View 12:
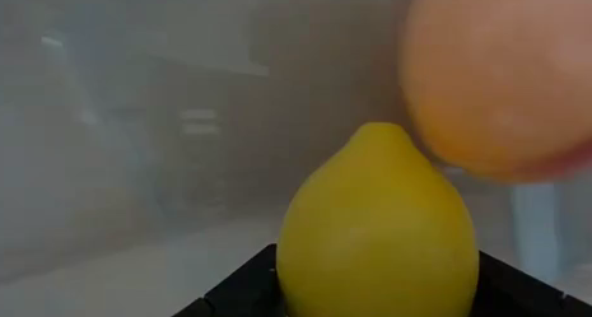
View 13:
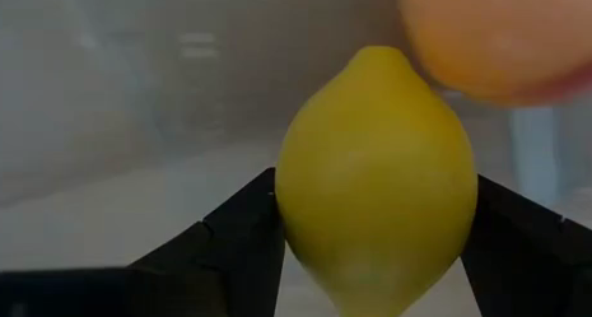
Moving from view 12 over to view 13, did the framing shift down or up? down
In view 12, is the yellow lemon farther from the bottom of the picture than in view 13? no
